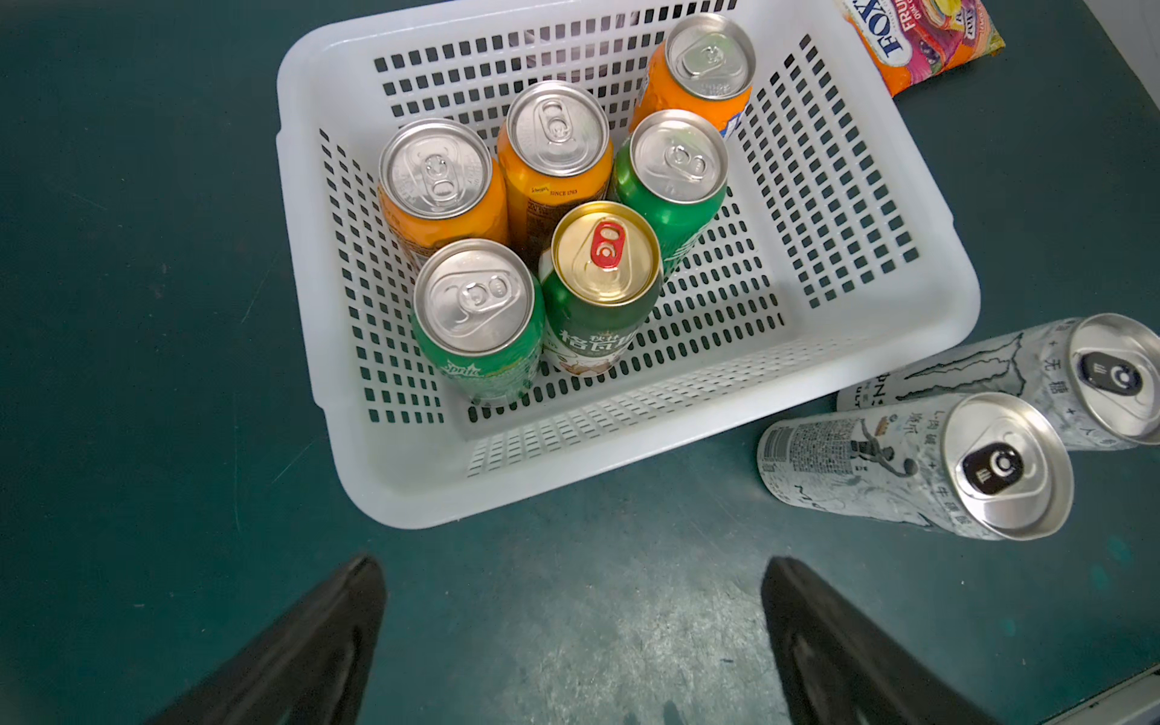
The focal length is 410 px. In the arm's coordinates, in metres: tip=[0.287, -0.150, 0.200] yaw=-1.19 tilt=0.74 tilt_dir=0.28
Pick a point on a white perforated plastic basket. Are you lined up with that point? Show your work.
White perforated plastic basket: pixel (565, 464)
Spot straight below the gripper: (550, 507)
Error right in the image ≈ 0.004 m
Error up in the image ≈ 0.025 m
Image right, in the arm's axes = (cos(yaw), sin(yaw)) = (cos(-1.19), sin(-1.19)) = (0.372, -0.928)
Image up, in the arm's axes = (-sin(yaw), cos(yaw)) = (0.928, 0.372)
Move = error right * image right + error up * image up = 0.004 * (0.372, -0.928) + 0.025 * (0.928, 0.372) = (0.025, 0.006) m
Target = tip + move = (0.287, -0.150) + (0.025, 0.006) = (0.312, -0.144) m
Distance to move = sqrt(0.025^2 + 0.006^2) = 0.026 m
Lined up (within 0.02 m)? 0.026 >= 0.02, so no
